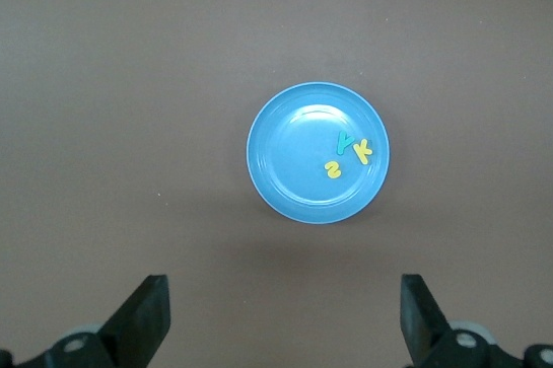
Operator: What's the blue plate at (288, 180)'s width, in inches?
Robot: 7.8 in
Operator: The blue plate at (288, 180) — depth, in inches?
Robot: 22.1 in
